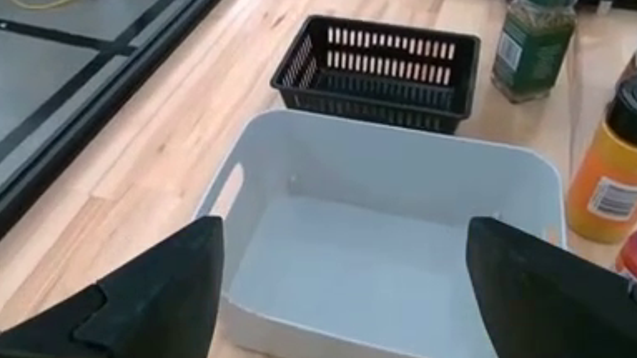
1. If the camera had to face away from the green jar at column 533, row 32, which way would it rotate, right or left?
left
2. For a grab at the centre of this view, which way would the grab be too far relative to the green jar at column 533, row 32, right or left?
left
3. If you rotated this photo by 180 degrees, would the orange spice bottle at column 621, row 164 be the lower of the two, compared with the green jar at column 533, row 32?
no
